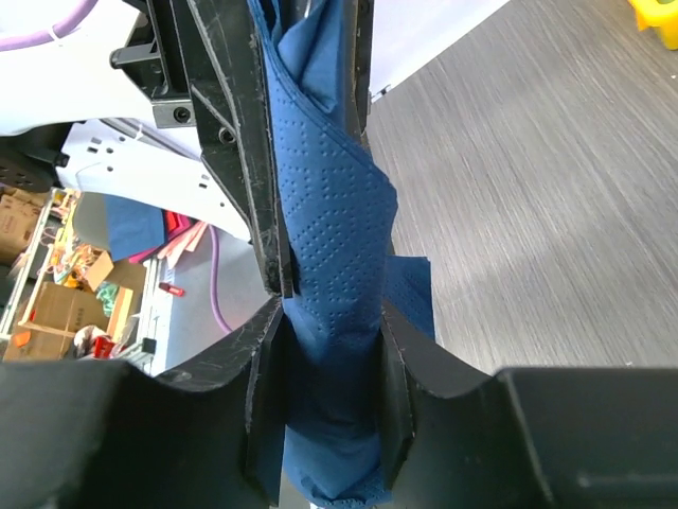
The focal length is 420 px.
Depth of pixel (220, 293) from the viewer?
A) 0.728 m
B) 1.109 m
A
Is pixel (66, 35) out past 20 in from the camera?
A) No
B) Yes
A
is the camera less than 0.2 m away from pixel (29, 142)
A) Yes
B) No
B
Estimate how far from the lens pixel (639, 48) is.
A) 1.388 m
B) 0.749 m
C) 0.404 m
C
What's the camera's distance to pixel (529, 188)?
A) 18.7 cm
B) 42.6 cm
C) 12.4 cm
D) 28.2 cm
B
